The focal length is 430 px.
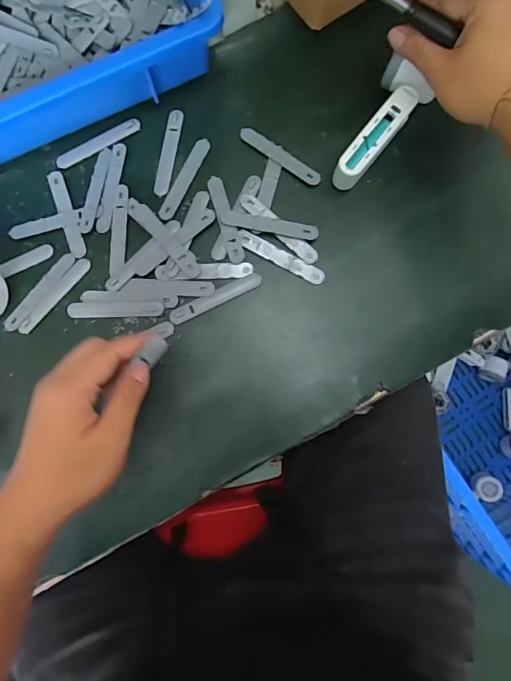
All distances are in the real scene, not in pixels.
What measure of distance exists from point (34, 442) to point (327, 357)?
25.9cm

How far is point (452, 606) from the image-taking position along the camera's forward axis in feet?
1.523

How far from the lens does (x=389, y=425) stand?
0.526 meters

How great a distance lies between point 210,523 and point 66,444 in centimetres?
31.9

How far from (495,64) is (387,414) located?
358 millimetres

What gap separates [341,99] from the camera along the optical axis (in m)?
0.445

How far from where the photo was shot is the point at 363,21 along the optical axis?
1.443ft

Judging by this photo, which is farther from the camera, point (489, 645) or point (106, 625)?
point (489, 645)

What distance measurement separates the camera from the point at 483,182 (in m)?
0.437

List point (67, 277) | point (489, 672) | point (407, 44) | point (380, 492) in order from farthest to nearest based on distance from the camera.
point (489, 672), point (380, 492), point (67, 277), point (407, 44)

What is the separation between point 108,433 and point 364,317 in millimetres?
255

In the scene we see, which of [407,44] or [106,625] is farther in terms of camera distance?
[106,625]

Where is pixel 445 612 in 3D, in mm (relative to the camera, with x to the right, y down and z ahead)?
(186, 267, 456)

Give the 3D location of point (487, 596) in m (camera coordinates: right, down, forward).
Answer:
(0.610, 0.674, 1.230)

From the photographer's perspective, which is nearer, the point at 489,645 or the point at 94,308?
the point at 94,308

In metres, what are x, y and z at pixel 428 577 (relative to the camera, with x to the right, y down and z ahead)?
(0.174, 0.239, 0.466)

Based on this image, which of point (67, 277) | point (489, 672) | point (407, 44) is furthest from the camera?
point (489, 672)

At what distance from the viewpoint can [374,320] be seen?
421 mm

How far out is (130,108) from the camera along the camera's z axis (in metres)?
0.438

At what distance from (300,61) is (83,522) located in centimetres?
49.8

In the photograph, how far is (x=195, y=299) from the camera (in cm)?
41.9

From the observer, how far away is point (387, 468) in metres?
0.513

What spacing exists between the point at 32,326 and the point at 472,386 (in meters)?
1.057
